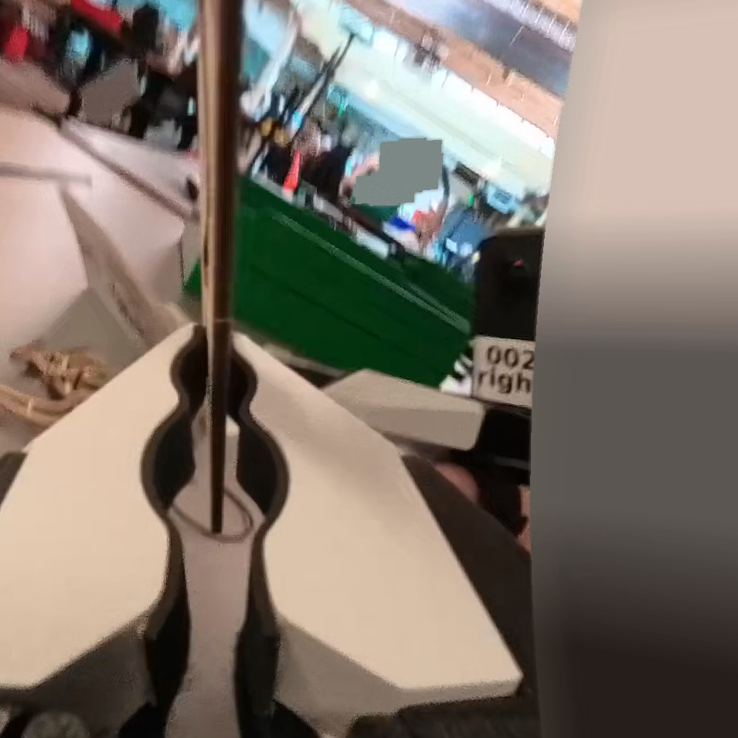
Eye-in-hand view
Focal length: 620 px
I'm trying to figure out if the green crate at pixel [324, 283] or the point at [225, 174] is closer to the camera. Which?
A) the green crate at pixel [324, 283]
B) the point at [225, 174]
B
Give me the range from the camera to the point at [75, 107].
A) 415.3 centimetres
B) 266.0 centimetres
A
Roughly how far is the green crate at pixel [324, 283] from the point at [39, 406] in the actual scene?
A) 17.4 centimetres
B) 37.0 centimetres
B
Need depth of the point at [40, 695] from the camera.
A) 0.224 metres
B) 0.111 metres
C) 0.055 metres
C
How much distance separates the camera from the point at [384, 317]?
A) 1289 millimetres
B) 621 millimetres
B
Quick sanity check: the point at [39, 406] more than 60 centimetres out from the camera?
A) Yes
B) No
B
